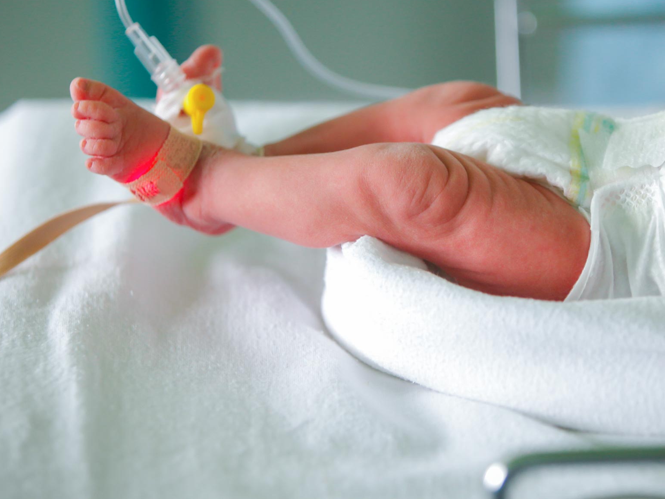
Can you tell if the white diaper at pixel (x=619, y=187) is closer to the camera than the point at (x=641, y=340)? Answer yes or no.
No.
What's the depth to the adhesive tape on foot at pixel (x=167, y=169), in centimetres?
40.2 cm.
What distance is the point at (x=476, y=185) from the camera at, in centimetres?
38.3 cm.
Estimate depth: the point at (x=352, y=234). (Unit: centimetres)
38.9 cm.
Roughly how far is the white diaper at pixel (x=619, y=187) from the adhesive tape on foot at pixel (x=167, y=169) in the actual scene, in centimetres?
17.1 cm.
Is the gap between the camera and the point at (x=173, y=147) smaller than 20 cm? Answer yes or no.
No.
